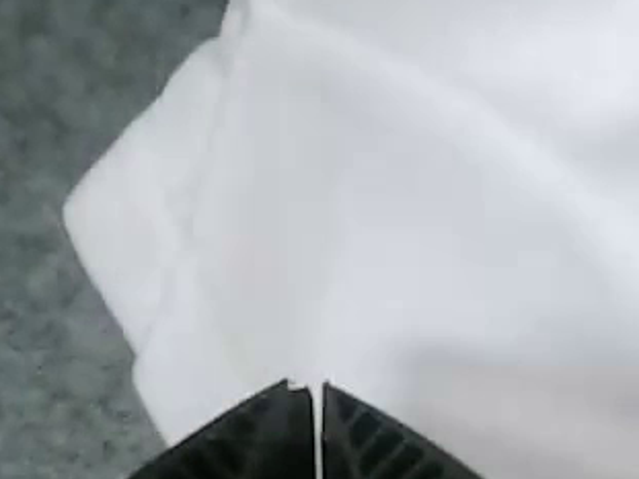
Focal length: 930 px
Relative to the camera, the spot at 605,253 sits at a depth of 14cm.
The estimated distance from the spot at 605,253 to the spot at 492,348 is 2cm.
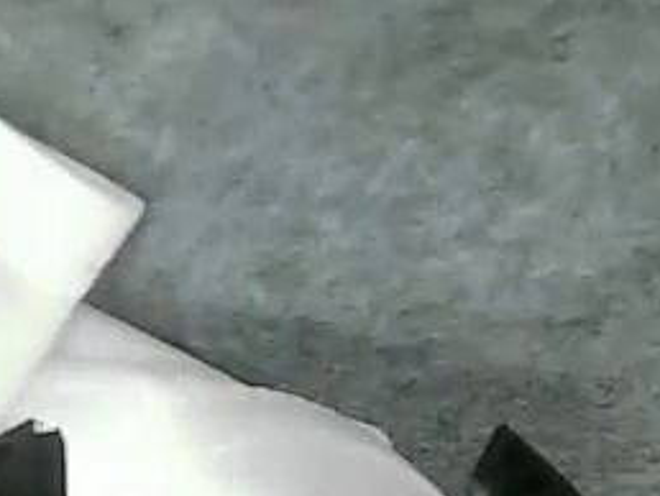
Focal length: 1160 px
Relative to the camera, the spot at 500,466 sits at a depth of 13cm.
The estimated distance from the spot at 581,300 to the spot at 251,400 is 5cm.
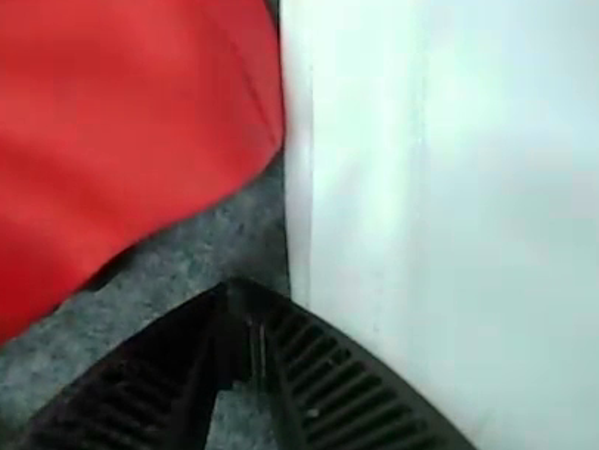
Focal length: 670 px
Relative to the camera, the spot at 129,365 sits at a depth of 10cm.
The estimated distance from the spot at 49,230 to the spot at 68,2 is 3cm.
